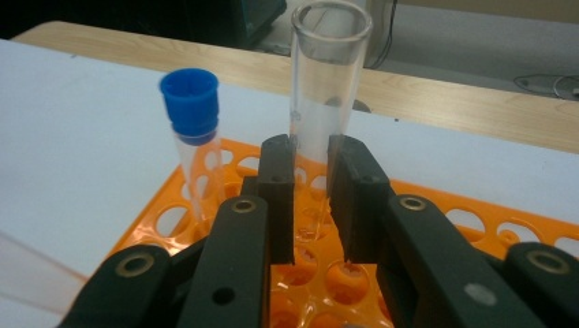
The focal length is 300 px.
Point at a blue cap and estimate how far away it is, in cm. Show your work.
Position in the image: (190, 85)
Edge pixels: (189, 69), (189, 135)
Size in pixels = 135 - 69 = 66 px
True size ≈ 2.0 cm
Depth = focal length × true size / size in pixels = 300 × 2.0 / 66 = 9.1 cm
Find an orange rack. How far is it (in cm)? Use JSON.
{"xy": [327, 295], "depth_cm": 12.3}
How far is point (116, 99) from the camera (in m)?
0.310
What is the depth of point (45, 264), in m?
0.095
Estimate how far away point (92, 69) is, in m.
0.354
